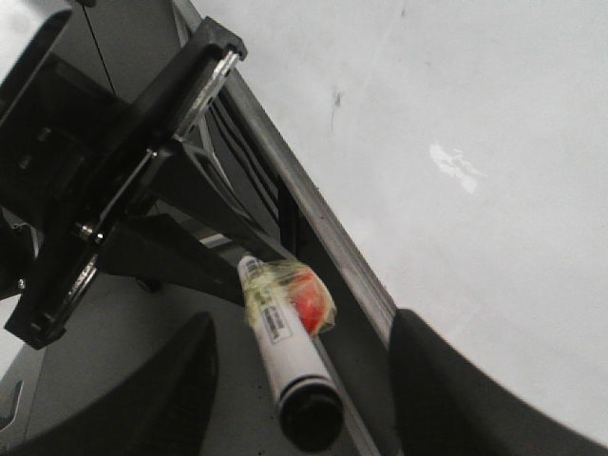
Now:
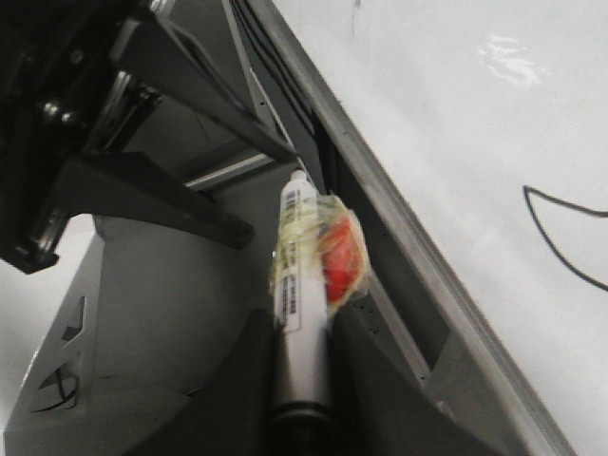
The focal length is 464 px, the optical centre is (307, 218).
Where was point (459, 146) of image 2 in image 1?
[433, 236]
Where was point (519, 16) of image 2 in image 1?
[485, 127]
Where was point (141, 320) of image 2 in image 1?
[65, 410]
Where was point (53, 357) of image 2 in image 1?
out of view
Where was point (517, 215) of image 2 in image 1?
[490, 302]
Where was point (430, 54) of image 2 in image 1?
[406, 153]
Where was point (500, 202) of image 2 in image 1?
[474, 289]
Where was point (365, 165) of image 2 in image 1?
[342, 249]
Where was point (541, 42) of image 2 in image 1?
[505, 150]
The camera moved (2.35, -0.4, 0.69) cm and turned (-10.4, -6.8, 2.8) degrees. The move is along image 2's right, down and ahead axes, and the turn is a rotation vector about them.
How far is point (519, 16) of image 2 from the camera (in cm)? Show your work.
In image 1: (485, 127)
Lens distortion: small
Without the rotation = (485, 127) rotated by (10.4, 6.8, -2.8) degrees = (557, 16)
Shift in x = 557 − 519 = 38 px
Pixels from centre = 557 − 307 = 250 px
Depth = (focal length × move right − pixels from centre × move ahead) / shift = (464 × 2.35 − 250 × 0.69) / 38 = (1090.4 − 172.5) / 38 = 917.9 / 38 = 24.2 cm
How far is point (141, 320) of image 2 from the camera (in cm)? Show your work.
In image 1: (65, 410)
Lens distortion: small
Without the rotation = (65, 410) rotated by (10.4, 6.8, -2.8) degrees = (149, 319)
Shift in x = 149 − 141 = 8 px, too small to triangulate
Depth ≈ 120.6 cm
